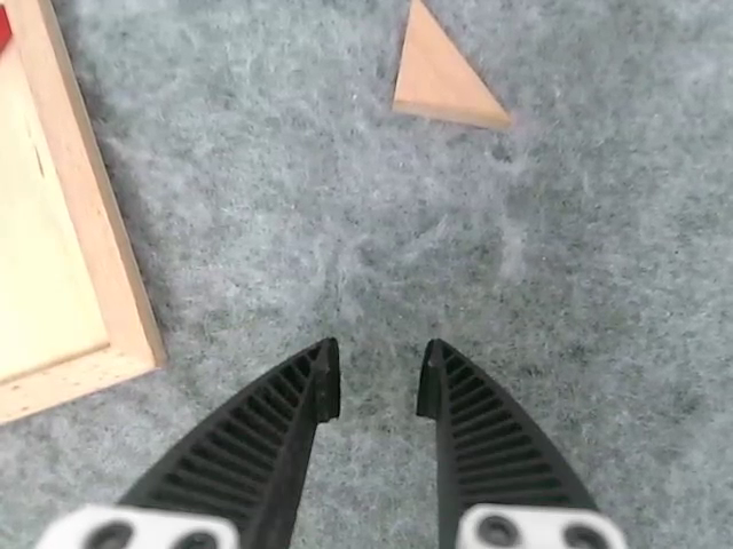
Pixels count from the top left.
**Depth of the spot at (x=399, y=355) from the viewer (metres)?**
approximately 0.151 metres

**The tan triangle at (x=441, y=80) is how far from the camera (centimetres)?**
approximately 15.2 centimetres

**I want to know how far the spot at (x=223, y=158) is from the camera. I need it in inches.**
approximately 6.1 inches

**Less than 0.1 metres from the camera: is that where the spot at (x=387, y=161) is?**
no

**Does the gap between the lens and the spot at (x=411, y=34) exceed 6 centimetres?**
yes

